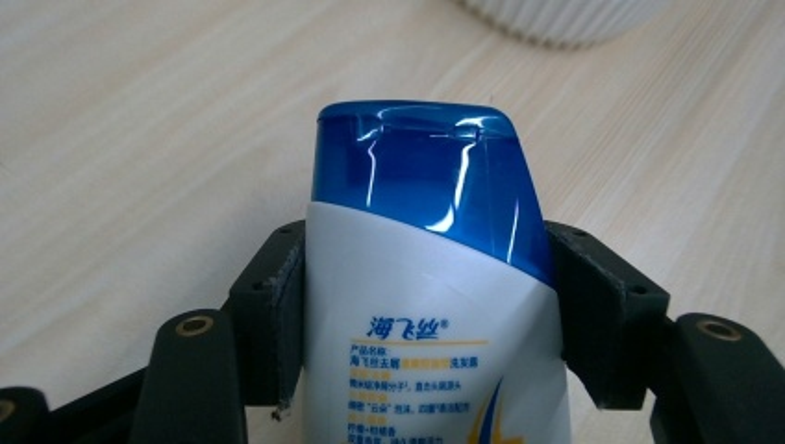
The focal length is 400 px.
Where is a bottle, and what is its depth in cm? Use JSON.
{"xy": [434, 365], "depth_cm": 7.4}
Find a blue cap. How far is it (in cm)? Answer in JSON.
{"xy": [421, 161], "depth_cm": 7.7}
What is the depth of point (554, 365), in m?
0.086
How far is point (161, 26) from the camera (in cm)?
16.9
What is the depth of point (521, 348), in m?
0.079
